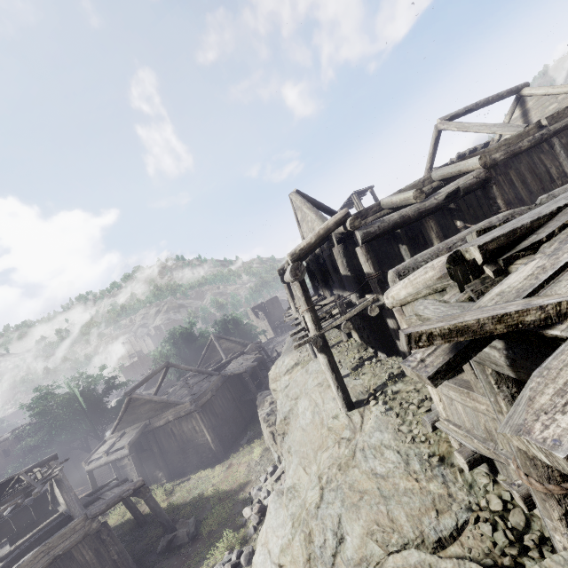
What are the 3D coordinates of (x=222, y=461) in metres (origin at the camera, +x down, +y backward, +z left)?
(12.93, -20.73, 4.50)

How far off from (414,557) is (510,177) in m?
13.0

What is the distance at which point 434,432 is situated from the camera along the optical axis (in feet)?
20.1

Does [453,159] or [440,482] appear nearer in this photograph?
[440,482]

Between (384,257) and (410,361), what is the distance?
9.15 meters

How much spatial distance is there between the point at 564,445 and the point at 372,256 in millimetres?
7998

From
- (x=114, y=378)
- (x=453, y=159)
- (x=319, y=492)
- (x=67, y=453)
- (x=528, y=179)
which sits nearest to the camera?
(x=319, y=492)

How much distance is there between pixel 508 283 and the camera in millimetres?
2674

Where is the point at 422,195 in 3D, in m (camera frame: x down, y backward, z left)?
(-2.79, -8.98, -4.39)

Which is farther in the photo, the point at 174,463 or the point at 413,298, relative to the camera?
the point at 174,463

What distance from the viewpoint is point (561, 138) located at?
11305 mm

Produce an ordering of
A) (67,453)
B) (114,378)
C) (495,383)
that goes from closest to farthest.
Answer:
(495,383) < (67,453) < (114,378)

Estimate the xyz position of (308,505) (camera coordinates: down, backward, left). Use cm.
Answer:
(480, -615, -53)

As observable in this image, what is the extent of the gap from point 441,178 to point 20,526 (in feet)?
94.5

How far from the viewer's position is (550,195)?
5422 millimetres

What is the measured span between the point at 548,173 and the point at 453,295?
41.1 feet

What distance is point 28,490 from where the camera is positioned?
522 inches

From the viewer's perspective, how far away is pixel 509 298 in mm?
2424

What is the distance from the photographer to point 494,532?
12.9ft

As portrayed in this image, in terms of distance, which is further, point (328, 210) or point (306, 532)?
point (328, 210)

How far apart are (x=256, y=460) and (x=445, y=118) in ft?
77.3

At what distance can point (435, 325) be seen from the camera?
6.93 feet

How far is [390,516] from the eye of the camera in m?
4.99
